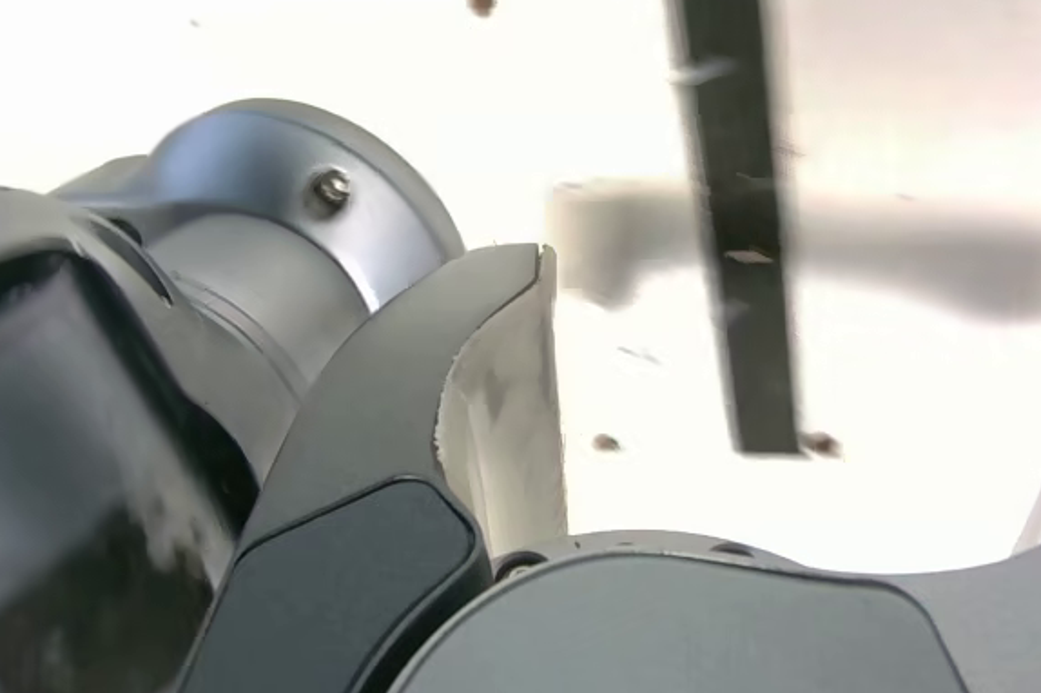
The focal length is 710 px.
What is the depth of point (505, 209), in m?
0.190
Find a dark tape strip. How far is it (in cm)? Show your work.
Pixel: (735, 173)
Opposite edges: (694, 173), (775, 166)
Size in the image = sqrt((775 - 694)^2 + (173 - 166)^2) = 81 px
Physical size: about 1.9 cm
Depth = focal length * physical size / size in the image = 710 * 1.9 / 81 = 16.7 cm
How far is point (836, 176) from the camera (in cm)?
16.1
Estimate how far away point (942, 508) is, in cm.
20.8
